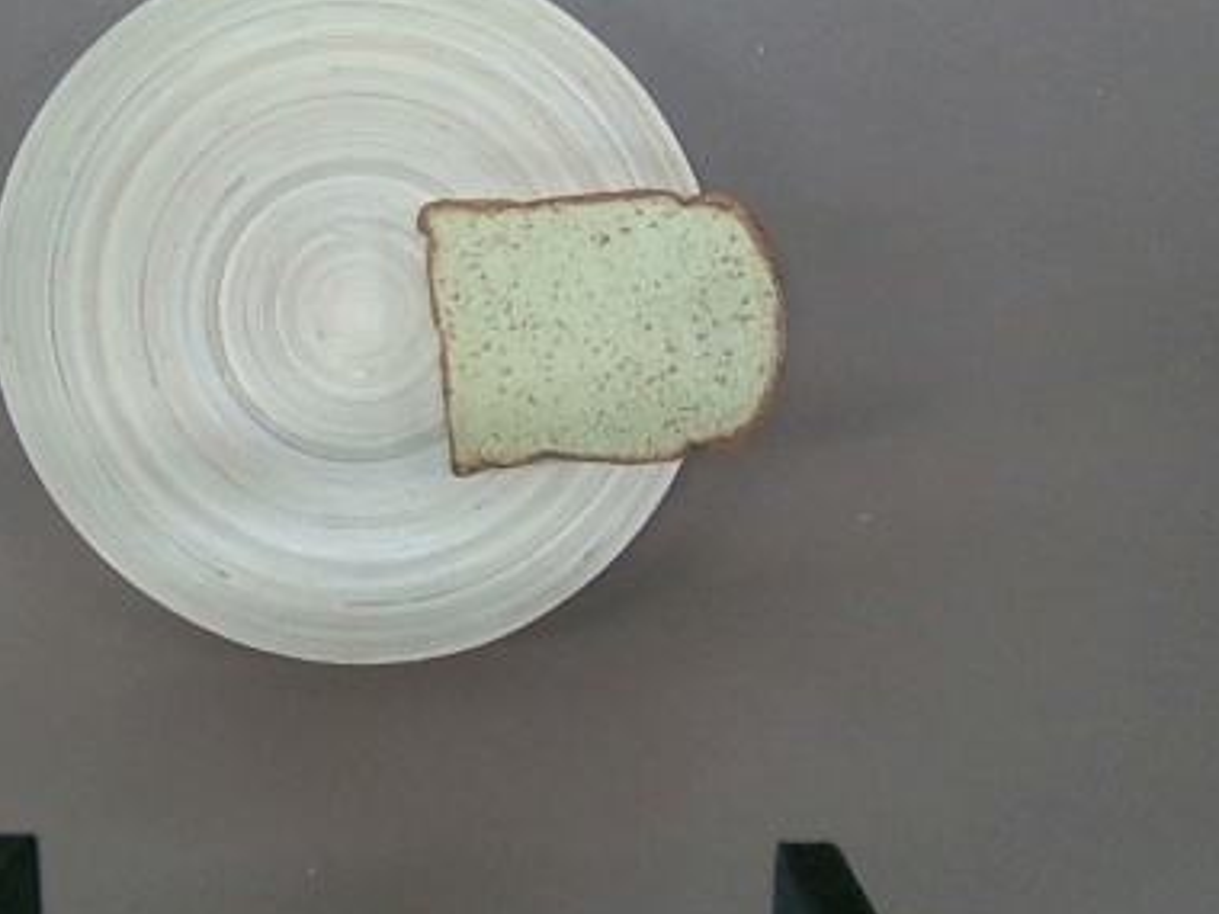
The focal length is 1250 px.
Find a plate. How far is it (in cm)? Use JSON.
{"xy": [213, 335], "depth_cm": 53.9}
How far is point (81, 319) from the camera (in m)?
0.523
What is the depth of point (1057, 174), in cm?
53.3
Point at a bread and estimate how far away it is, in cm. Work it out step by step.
Pixel: (614, 325)
Endpoints: (442, 337), (784, 315)
Apparent size = sqrt((784 - 442)^2 + (337 - 315)^2) = 343 px
True size ≈ 13.9 cm
Depth = focal length * true size / apparent size = 1250 * 13.9 / 343 = 50.7 cm
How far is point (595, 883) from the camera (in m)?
0.603
